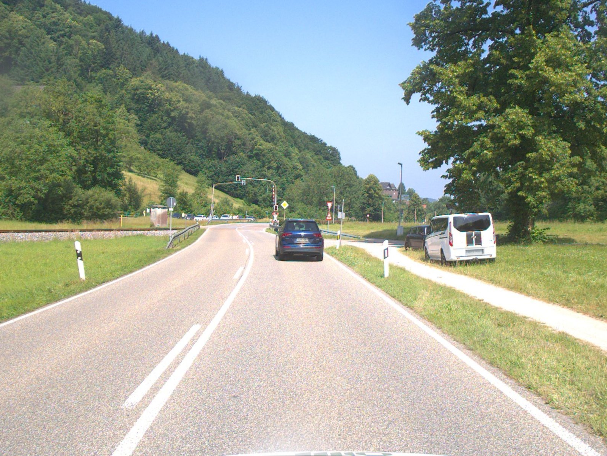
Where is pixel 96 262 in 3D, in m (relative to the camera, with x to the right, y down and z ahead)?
(-8.64, 1.36, 25.65)

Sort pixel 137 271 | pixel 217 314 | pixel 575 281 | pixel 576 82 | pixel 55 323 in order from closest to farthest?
pixel 55 323 → pixel 217 314 → pixel 575 281 → pixel 137 271 → pixel 576 82

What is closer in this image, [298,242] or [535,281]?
[535,281]

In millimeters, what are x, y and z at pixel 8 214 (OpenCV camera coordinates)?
(-35140, -1473, 73481)

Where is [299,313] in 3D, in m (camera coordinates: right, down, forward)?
(-0.07, 1.42, 10.76)

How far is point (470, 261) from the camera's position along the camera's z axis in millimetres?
22770

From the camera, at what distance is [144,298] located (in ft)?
41.9

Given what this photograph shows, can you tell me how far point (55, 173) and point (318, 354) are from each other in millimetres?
72352

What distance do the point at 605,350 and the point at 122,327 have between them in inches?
265

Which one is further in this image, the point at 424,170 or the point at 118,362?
the point at 424,170

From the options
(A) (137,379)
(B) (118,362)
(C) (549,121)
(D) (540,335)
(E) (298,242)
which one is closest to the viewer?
(A) (137,379)

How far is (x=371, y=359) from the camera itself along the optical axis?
23.2 feet

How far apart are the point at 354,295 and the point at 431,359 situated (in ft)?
21.6

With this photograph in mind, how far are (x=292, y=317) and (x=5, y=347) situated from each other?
4.28m

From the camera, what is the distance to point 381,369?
6547mm

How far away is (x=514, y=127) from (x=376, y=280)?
18.7 metres

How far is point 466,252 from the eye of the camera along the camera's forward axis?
2283cm

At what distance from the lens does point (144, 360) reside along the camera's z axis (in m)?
6.97

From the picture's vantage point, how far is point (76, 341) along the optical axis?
8.22 metres

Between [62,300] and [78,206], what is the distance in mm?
71956

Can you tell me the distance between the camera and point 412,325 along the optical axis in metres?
9.63

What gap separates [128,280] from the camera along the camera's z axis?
1663 cm

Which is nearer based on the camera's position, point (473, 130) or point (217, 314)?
point (217, 314)
